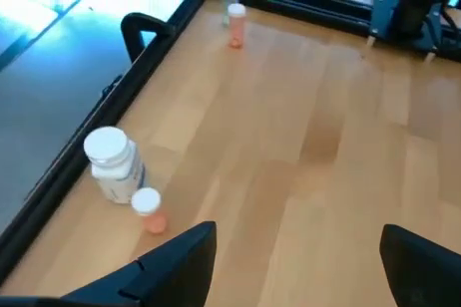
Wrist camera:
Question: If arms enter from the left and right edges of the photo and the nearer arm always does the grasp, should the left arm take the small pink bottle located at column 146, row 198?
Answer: yes

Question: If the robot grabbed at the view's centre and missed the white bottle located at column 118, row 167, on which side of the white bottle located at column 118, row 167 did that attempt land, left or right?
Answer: right

